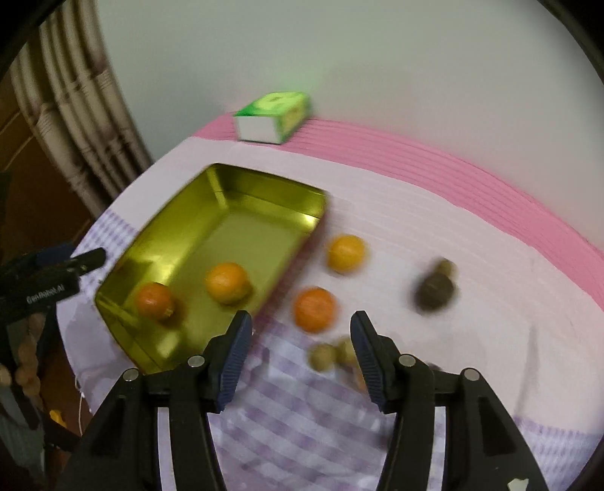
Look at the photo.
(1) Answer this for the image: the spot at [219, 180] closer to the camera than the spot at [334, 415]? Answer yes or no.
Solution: No.
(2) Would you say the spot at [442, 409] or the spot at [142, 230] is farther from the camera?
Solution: The spot at [142, 230] is farther.
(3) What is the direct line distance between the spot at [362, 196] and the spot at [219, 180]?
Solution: It comes to 190 millimetres.
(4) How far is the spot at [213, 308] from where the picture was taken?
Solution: Close to 214 millimetres.
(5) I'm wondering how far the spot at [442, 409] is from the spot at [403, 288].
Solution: Estimated: 125 millimetres.
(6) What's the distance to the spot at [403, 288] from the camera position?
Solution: About 209 millimetres from the camera.
